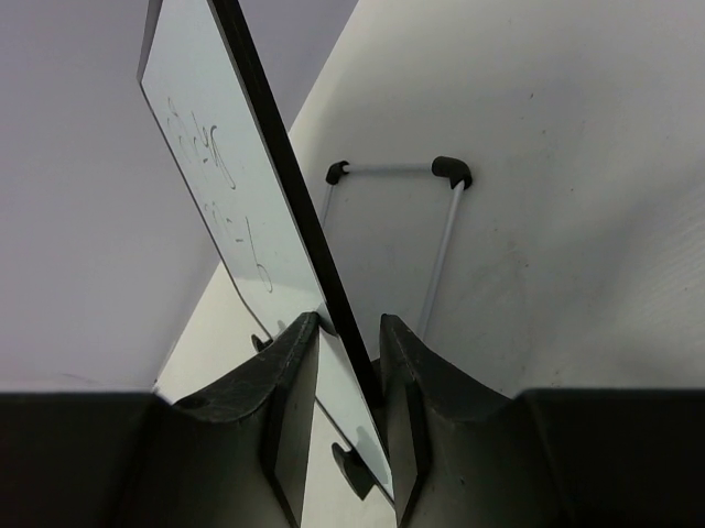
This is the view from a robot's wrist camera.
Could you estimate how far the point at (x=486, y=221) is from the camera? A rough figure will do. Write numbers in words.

One hundred ninety-five millimetres

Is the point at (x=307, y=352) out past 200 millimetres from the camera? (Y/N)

N

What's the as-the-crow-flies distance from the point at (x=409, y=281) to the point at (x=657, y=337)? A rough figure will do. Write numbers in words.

One hundred twenty-four millimetres

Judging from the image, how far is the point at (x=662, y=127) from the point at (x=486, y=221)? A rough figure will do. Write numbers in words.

Seventy-four millimetres

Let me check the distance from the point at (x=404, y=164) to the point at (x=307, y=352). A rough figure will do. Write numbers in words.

One hundred seventy-one millimetres

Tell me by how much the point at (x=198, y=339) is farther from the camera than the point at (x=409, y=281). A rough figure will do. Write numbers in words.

Four hundred sixteen millimetres

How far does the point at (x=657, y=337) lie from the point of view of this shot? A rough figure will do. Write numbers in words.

One hundred twenty-eight millimetres

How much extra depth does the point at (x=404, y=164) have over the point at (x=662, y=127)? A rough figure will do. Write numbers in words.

One hundred twenty millimetres

